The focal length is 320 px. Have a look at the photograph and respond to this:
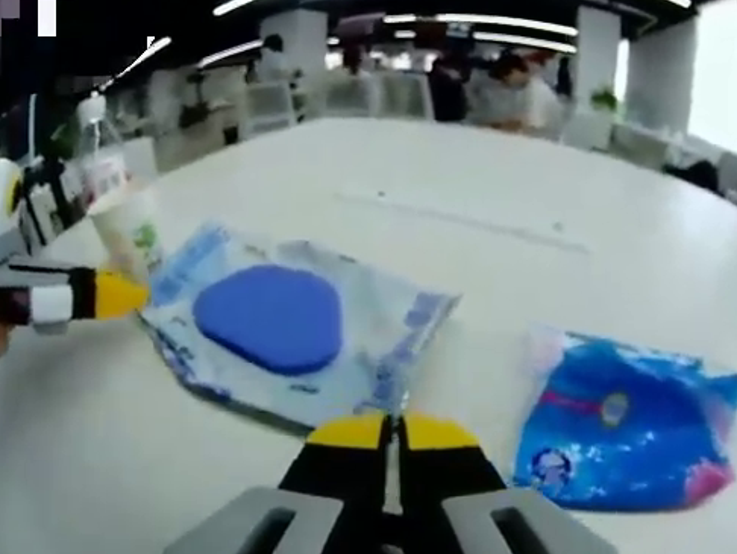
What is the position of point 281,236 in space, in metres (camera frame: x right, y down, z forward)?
(-0.082, -0.038, 0.292)

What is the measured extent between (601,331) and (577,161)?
1.696ft

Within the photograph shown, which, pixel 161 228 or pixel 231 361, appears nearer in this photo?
pixel 231 361

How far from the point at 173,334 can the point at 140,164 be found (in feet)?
6.284

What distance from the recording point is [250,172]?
482 millimetres

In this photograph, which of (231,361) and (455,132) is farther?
(455,132)

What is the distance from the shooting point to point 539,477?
99 mm

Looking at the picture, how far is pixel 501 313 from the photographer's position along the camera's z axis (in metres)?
0.193

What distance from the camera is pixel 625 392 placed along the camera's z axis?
106 millimetres

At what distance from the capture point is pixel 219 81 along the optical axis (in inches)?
176.49

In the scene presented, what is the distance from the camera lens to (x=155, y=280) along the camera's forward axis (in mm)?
212

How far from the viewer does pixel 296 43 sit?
4.357 metres

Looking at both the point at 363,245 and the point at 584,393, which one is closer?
the point at 584,393

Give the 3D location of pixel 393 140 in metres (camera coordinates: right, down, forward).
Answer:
(0.049, -0.280, 0.618)

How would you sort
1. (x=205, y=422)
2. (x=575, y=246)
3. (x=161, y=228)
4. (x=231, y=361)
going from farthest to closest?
(x=161, y=228) → (x=575, y=246) → (x=231, y=361) → (x=205, y=422)

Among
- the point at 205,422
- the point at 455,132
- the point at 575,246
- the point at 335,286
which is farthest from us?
the point at 455,132

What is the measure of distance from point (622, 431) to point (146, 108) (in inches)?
250.49

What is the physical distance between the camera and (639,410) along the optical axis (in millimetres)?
102

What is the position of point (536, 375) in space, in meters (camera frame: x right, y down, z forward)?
(0.090, 0.054, 0.151)

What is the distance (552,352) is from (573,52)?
5956 mm

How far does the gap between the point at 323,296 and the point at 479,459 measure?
139 millimetres

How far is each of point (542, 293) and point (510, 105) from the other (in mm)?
2170

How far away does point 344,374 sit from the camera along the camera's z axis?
0.149m
